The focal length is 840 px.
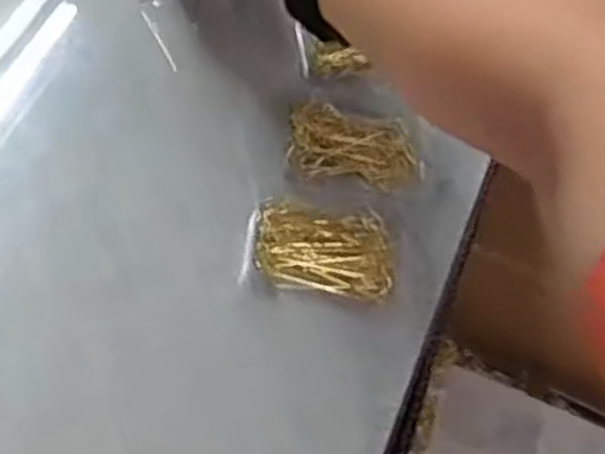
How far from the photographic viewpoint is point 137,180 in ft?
1.541

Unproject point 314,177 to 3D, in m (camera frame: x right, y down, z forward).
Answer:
(0.003, -0.029, 0.492)

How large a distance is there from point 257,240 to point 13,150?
0.486 ft

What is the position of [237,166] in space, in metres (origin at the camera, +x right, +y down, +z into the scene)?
(-0.040, -0.035, 0.491)

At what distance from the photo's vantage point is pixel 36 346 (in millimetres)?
419

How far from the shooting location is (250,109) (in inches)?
19.98

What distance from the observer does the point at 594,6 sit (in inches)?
13.36

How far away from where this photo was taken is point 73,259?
0.442m

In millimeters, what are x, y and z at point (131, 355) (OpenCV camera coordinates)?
(-90, 67, 434)

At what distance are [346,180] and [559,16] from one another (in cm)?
18.0

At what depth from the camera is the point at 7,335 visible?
41.5cm

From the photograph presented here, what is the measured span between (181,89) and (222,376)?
0.173 metres

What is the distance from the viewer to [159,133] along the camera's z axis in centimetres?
48.3

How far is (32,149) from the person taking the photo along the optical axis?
0.465 m

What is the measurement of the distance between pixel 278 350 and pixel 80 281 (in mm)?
109

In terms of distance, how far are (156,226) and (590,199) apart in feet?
0.729

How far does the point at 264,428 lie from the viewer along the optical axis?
1.440ft
